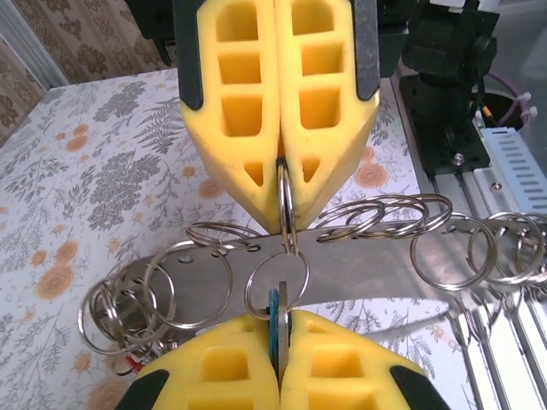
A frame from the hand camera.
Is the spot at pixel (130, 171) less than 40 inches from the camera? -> Yes.
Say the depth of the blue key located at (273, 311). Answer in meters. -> 0.08 meters.
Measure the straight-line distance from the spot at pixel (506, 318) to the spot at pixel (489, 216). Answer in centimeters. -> 11 centimeters.
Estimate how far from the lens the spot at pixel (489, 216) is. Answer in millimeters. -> 355 millimeters.
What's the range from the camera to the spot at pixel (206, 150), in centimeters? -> 9 centimeters.
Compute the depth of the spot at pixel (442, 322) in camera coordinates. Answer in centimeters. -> 30 centimeters.
